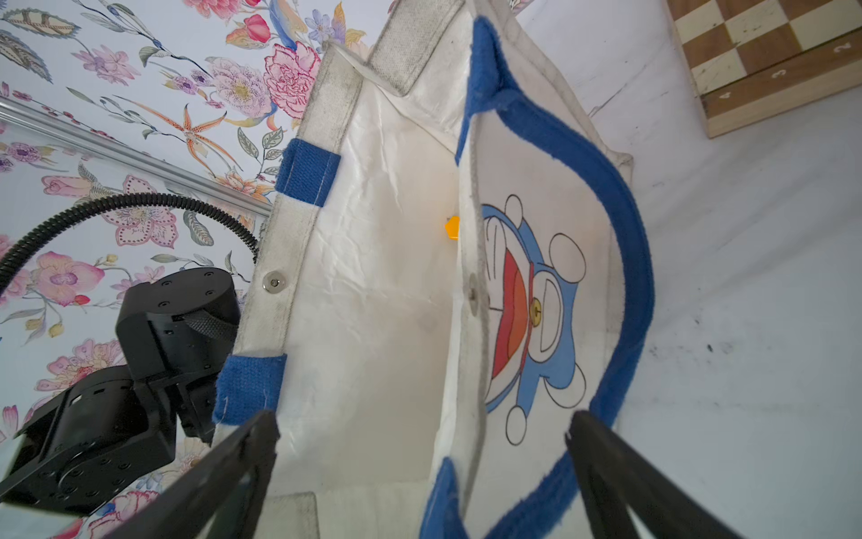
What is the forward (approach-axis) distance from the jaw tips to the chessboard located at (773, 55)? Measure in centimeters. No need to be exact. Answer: 18 cm
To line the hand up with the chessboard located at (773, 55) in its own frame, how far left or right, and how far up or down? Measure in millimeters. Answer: 238 mm to the right and 112 mm up
